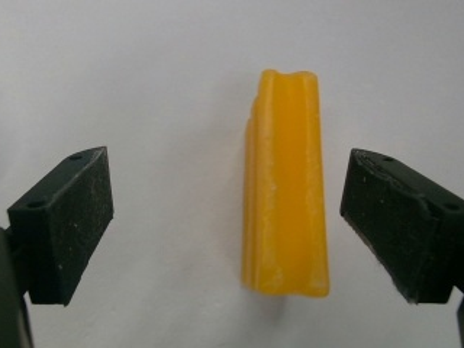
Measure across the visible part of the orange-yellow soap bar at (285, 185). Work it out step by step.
True size ≈ 10.3 cm
Edge pixels: (285, 74), (285, 293)
Size in the image = 293 − 74 = 219 px
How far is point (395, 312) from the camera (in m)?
0.187
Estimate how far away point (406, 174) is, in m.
0.084
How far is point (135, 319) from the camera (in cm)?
18.6
